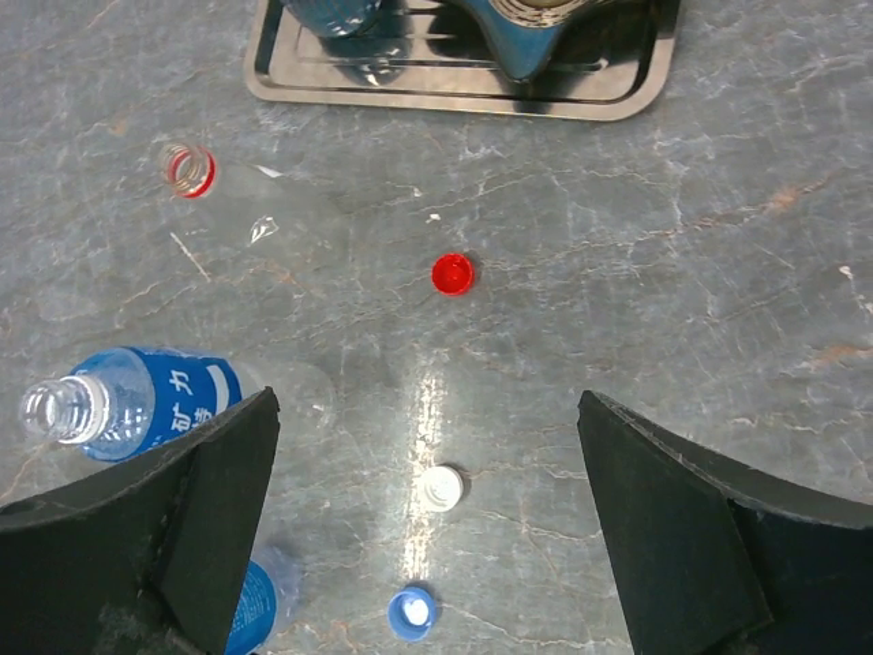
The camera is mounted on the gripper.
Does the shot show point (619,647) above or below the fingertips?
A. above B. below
B

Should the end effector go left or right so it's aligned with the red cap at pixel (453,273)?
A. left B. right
B

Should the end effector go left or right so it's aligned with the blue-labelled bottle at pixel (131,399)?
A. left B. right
A

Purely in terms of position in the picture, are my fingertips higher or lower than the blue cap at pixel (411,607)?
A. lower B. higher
B

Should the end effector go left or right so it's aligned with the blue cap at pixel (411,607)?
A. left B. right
A

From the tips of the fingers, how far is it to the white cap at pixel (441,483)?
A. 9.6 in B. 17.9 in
A

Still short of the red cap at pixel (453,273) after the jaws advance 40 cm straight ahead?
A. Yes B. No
B

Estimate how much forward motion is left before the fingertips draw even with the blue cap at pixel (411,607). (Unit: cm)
1.2 cm

